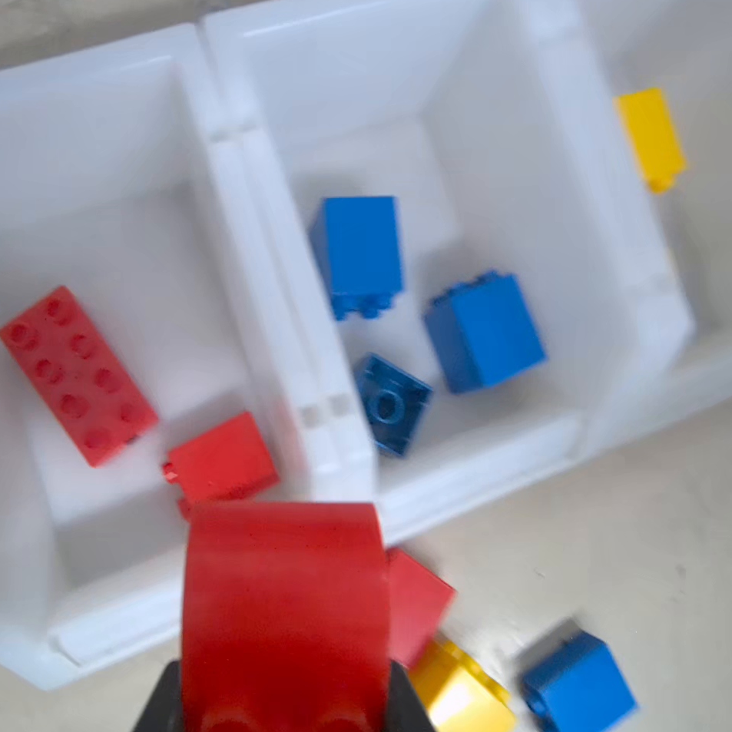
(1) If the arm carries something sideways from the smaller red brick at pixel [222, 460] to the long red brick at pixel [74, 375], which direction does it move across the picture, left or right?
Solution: left
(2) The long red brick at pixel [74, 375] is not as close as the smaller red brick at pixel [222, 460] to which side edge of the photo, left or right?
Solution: right
